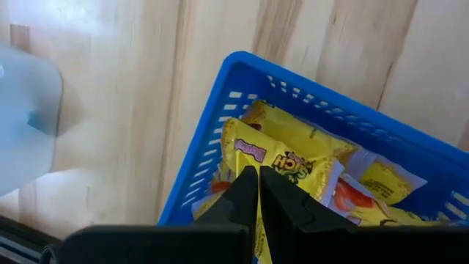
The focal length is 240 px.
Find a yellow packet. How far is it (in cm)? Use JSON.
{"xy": [305, 138], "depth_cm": 12.9}
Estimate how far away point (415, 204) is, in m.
0.147
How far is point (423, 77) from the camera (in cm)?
13.7
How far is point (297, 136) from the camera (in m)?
0.130
